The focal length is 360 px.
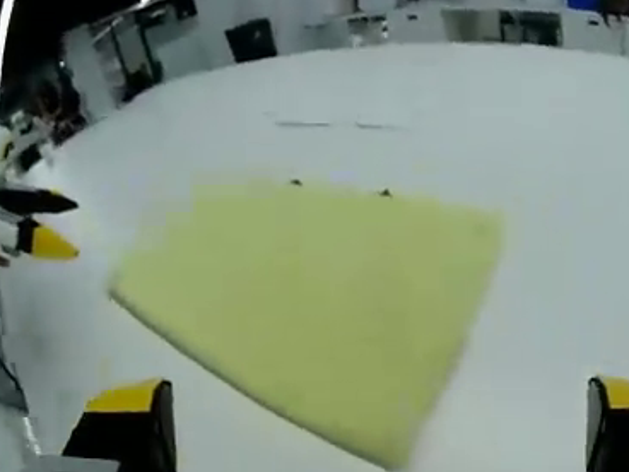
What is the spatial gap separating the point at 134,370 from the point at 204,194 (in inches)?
10.41

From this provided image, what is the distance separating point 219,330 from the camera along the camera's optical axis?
0.917 ft

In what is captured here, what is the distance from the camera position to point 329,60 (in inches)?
39.56

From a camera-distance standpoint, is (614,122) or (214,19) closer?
(614,122)

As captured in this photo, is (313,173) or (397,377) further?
(313,173)

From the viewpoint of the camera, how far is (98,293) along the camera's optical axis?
0.38m

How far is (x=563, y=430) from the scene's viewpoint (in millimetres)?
143

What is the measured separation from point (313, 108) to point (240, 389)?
0.55 meters

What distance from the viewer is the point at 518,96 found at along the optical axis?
49.2 centimetres

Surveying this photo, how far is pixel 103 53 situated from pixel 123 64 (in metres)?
0.47

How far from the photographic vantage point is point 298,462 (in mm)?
182

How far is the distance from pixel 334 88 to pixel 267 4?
2.58m

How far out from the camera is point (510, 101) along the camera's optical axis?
0.48 meters

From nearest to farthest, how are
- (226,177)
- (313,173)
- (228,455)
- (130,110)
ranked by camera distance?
(228,455), (313,173), (226,177), (130,110)

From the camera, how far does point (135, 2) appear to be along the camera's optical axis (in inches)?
170.80

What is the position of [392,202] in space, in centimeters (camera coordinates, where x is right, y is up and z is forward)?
(7.4, 3.2, 34.2)

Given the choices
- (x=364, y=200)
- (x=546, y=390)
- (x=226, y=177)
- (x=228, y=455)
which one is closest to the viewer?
(x=546, y=390)

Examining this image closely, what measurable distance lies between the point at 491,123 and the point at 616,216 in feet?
0.78

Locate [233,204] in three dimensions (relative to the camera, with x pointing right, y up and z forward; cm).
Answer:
(-9.8, 3.7, 42.9)

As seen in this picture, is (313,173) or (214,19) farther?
(214,19)

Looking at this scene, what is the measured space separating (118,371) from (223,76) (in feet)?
4.34

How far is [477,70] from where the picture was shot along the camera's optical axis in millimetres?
634

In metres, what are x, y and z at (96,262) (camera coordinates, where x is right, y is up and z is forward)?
(-0.305, -0.037, 0.437)
